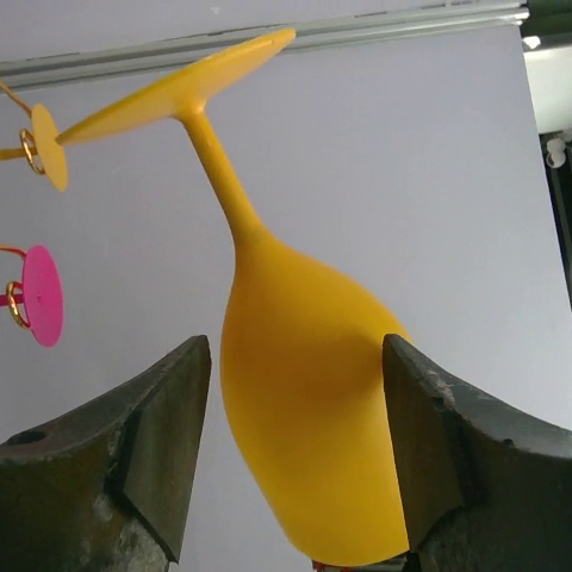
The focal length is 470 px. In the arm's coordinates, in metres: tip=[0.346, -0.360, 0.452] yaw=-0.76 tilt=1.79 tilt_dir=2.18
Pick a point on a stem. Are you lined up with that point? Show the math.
Stem: pixel (243, 221)
Where the gripper would land if it went straight down: (261, 352)
Error right in the picture ≈ -0.040 m
Error up in the picture ≈ -0.016 m (as if seen from straight overhead; perspective puts the point's pixel above the landing spot)
Picture right, in the arm's axes = (cos(yaw), sin(yaw)) = (cos(-0.76), sin(-0.76)) = (0.725, -0.689)
Picture up, in the arm's axes = (-sin(yaw), cos(yaw)) = (0.689, 0.725)
Move = error right × picture right + error up × picture up = -0.040 × (0.725, -0.689) + (-0.016) × (0.689, 0.725) = (-0.040, 0.016) m
Target = tip + move = (0.346, -0.360) + (-0.040, 0.016) = (0.306, -0.344) m
Distance to move = √((-0.040)² + 0.016²) = 0.043 m
Lined up (within 0.02 m)? 0.043 ≥ 0.02, so no
